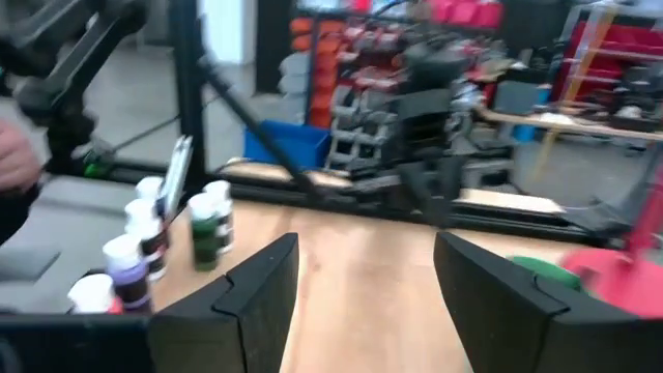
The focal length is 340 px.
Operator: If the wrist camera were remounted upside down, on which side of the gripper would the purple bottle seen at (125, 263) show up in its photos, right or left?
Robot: right
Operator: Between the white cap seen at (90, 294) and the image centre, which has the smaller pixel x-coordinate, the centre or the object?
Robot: the object
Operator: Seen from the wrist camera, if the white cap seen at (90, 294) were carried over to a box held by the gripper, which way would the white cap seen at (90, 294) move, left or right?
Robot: right
